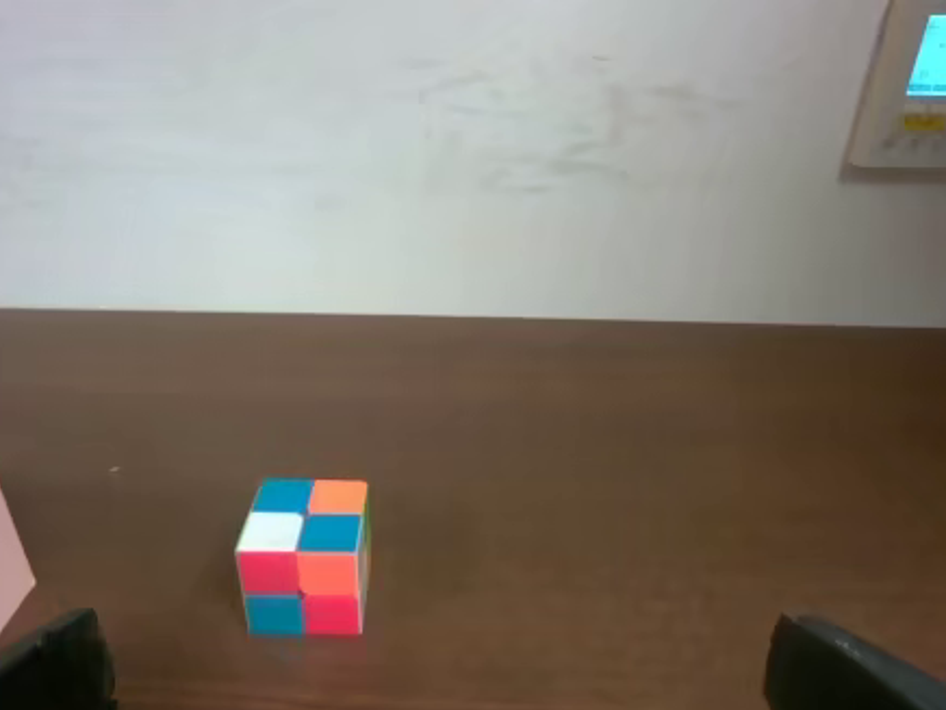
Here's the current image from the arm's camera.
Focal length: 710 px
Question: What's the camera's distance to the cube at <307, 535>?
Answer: 29.5 centimeters

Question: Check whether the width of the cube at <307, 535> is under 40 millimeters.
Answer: no

